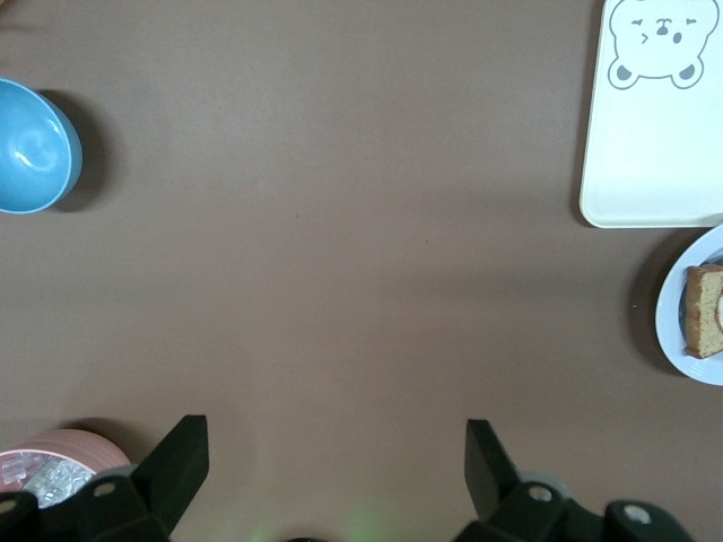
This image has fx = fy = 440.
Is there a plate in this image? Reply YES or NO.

YES

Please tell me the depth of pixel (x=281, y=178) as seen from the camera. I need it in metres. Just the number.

0.50

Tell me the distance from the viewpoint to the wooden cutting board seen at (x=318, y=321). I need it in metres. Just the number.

wooden cutting board not visible

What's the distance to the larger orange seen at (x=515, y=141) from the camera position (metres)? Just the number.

not in the image

